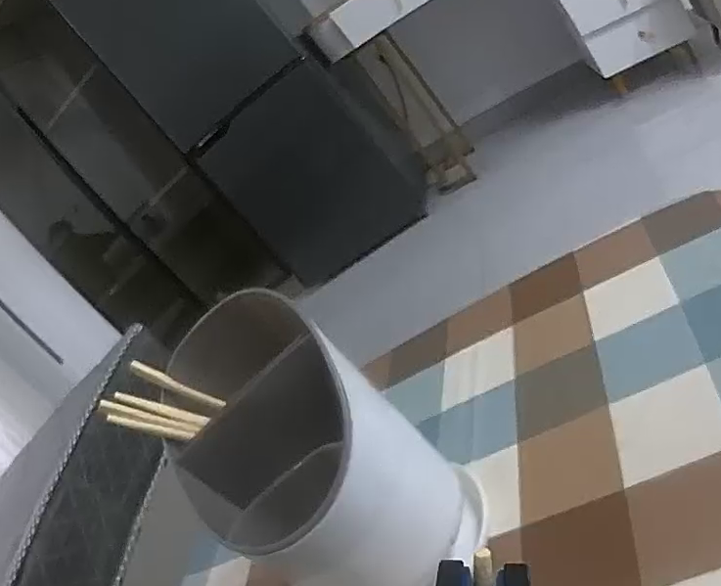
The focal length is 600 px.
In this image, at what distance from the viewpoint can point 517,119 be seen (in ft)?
6.98

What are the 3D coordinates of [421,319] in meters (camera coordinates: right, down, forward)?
(0.140, 0.061, 1.396)

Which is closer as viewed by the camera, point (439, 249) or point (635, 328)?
point (635, 328)

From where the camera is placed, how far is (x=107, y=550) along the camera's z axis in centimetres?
90.0

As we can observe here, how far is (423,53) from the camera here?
85.29 inches

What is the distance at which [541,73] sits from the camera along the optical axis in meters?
2.14

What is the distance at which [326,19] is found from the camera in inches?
65.85

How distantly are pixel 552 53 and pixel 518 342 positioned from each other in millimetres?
1989

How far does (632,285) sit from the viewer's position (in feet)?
1.31

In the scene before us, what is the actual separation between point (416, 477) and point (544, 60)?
2170mm

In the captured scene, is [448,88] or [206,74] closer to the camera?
[206,74]

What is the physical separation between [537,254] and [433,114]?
3.442 ft

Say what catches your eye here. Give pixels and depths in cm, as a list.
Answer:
- fridge (235, 96): 175.6 cm
- white divided holder (332, 488): 25.2 cm

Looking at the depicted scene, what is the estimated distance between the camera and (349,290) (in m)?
1.87

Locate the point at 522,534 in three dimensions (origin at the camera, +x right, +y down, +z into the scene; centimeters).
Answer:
(8.6, 12.9, 29.6)

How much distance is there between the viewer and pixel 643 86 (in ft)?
5.56

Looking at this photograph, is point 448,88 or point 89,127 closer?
point 89,127

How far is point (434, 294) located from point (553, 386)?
1.08 m
